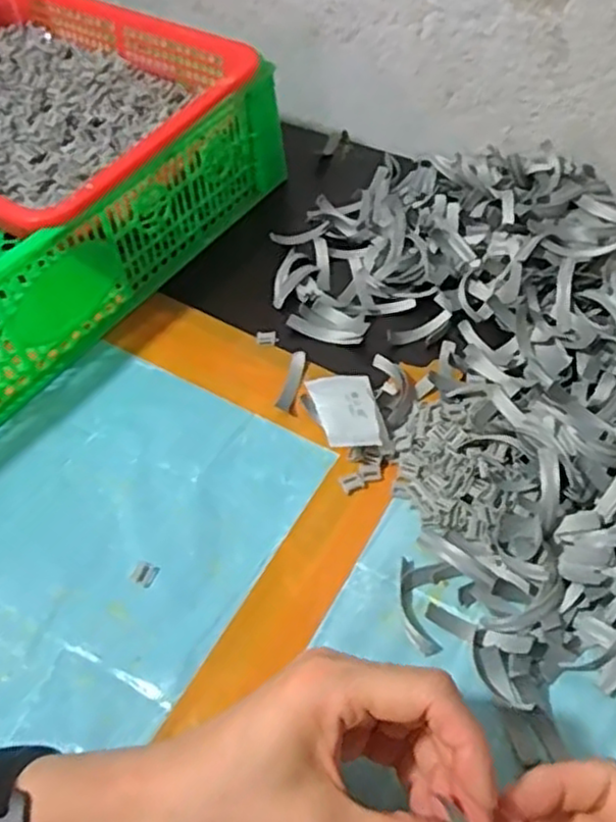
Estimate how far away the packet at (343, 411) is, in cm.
43.7
